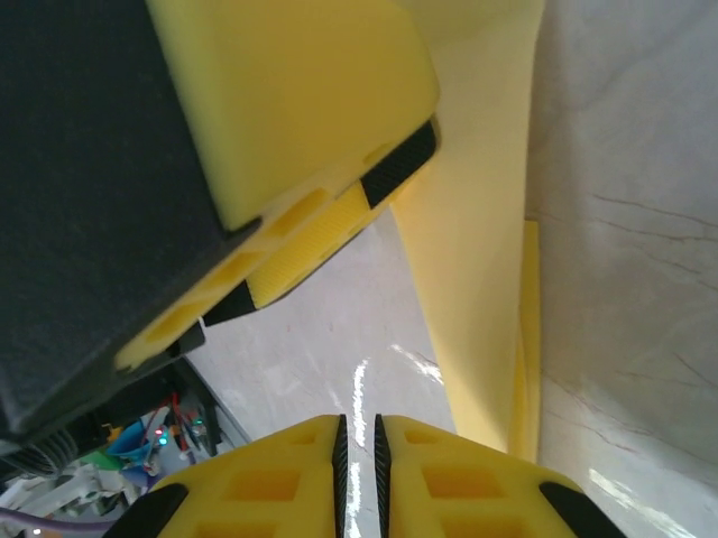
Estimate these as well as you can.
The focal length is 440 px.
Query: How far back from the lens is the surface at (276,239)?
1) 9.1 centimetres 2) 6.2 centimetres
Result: 2)
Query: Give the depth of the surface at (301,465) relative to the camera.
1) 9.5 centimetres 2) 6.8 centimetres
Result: 2)
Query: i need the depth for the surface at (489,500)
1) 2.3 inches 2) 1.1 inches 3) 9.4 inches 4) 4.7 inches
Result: 1)
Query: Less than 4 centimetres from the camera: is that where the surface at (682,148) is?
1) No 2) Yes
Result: 1)
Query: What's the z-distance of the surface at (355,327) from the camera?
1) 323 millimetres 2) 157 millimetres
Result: 2)
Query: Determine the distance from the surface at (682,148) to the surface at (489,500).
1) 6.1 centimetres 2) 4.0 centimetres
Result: 1)
